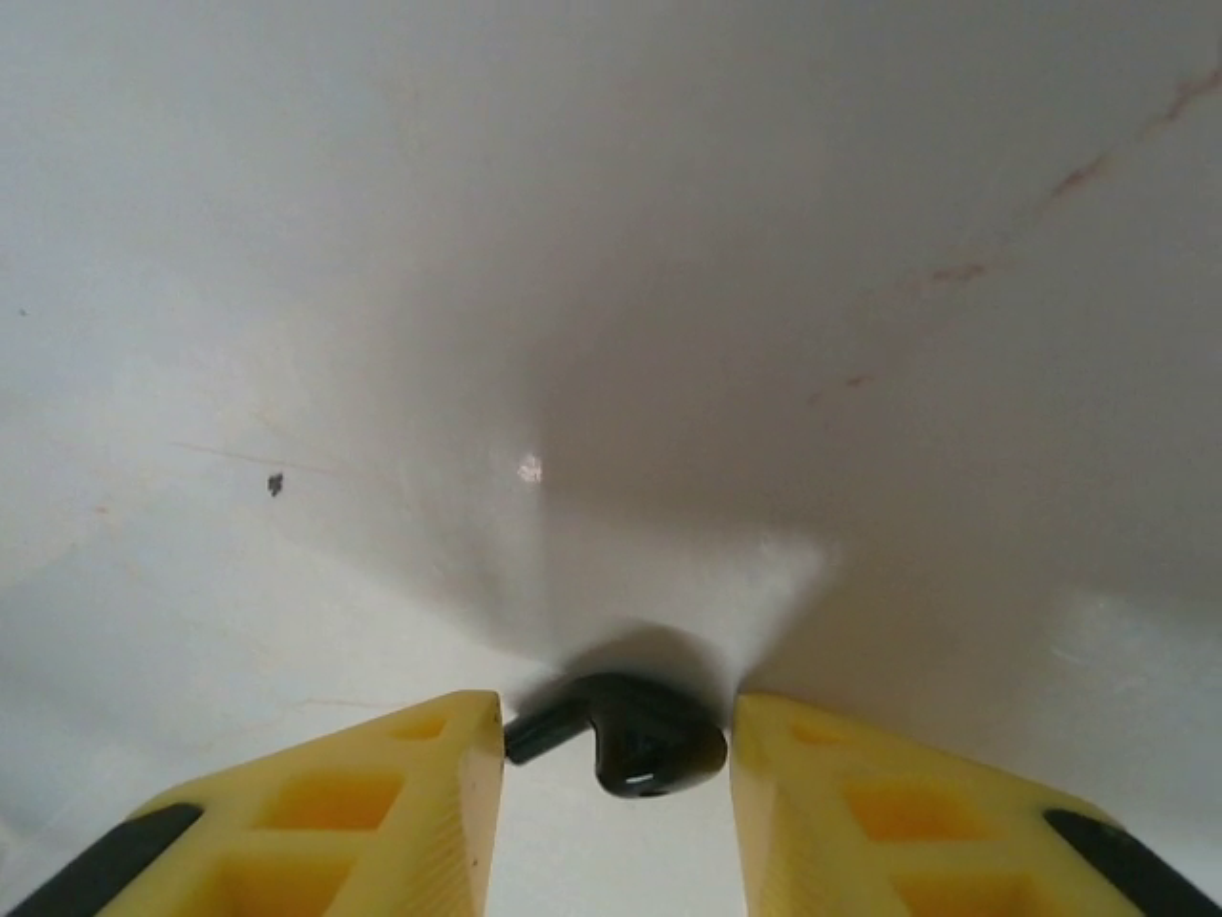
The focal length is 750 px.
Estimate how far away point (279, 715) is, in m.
0.131
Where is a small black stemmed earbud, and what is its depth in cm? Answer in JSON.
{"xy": [659, 744], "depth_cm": 8.7}
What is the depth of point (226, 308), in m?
0.089
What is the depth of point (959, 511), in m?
0.070
